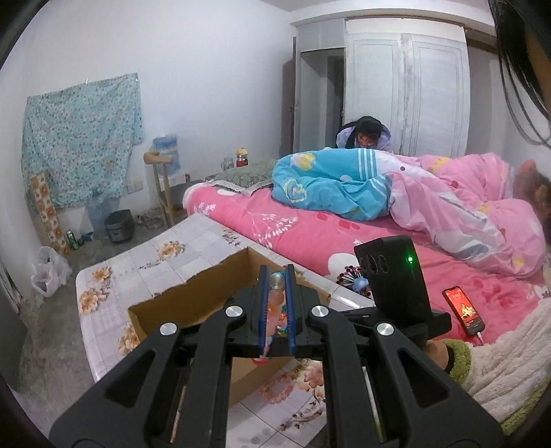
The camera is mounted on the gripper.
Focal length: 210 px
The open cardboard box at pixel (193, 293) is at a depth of 0.4 metres.
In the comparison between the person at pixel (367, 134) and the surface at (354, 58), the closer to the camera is the person at pixel (367, 134).
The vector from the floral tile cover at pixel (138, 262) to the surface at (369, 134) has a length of 1.5 metres.
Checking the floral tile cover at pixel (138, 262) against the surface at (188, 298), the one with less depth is the surface at (188, 298).
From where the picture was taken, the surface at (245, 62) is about 2.1 metres away.
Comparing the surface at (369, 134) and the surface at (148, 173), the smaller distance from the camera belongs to the surface at (369, 134).
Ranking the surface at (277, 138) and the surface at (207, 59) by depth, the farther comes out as the surface at (277, 138).
